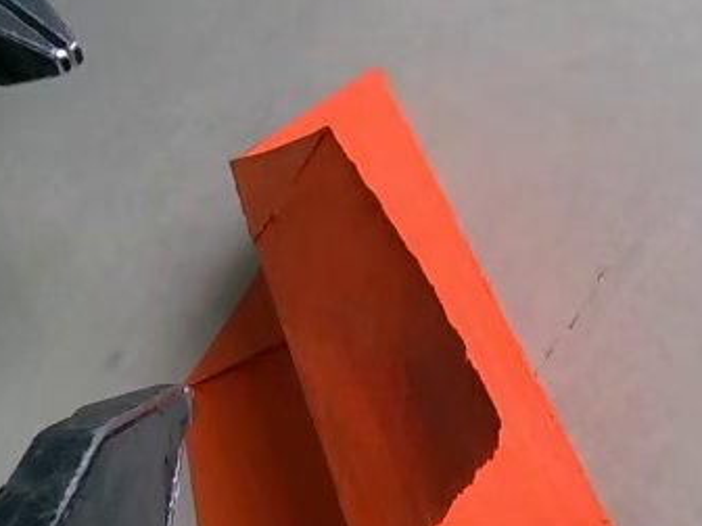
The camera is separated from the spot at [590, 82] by 188 millimeters.
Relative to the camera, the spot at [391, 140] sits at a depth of 164 millimeters.
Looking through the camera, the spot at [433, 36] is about 224 millimeters away.
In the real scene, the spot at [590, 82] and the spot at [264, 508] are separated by 119 millimeters, point to point.
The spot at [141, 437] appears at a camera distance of 86 millimeters.
